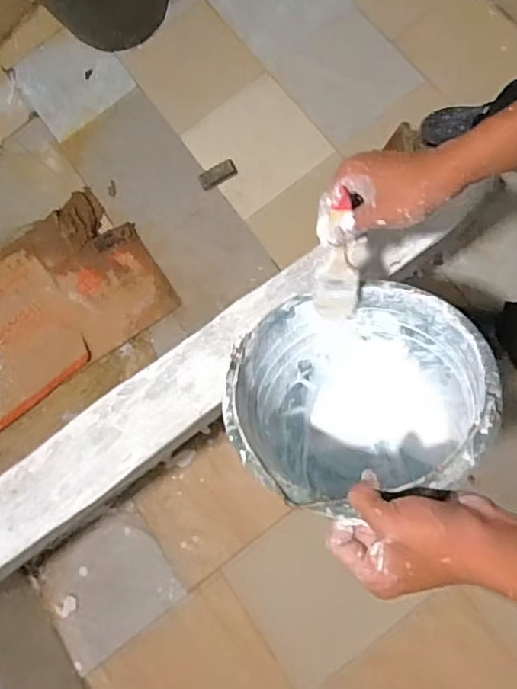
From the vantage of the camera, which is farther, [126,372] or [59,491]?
[126,372]

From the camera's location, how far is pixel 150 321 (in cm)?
145.9

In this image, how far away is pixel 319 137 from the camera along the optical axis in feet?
4.573

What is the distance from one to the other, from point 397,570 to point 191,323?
1.039 metres

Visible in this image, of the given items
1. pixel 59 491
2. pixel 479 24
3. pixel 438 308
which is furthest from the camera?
pixel 479 24

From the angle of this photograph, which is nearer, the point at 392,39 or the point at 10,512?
the point at 10,512

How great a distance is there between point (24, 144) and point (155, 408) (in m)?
1.148

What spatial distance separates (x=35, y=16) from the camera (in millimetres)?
1529

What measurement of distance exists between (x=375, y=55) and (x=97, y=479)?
1209mm

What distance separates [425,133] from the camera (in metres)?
1.197

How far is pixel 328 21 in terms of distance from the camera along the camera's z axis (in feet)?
4.511

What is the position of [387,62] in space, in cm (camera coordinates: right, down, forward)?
(34.4, -74.9, 138.3)

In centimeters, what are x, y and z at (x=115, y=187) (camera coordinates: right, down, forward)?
(-38.0, -42.5, 147.5)

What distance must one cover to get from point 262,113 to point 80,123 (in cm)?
53.8

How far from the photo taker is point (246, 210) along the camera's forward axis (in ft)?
4.633

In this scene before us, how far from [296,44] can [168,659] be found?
148.5 centimetres

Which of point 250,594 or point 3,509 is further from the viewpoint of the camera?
point 250,594

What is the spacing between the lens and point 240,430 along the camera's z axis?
1.850ft

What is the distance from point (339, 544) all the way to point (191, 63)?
1408mm

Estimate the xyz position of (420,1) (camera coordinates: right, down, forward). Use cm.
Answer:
(43.9, -92.3, 136.6)

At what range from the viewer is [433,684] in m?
1.382

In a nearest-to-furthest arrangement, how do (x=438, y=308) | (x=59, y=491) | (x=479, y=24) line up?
(x=438, y=308), (x=59, y=491), (x=479, y=24)

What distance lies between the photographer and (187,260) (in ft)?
4.778
